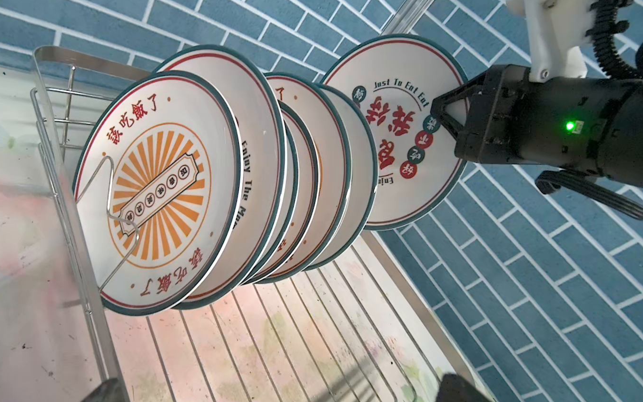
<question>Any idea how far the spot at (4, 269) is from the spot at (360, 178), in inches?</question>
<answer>Around 12.3 inches, point to point.</answer>
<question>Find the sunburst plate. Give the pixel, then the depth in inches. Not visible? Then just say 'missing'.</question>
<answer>(156, 188), 9.7 inches</answer>
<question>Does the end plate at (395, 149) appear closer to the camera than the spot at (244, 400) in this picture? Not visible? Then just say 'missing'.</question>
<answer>No.</answer>
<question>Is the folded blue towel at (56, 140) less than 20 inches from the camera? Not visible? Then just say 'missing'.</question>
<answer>missing</answer>
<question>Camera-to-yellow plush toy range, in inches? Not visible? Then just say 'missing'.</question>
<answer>missing</answer>
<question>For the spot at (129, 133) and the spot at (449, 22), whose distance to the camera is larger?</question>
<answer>I think the spot at (449, 22).</answer>
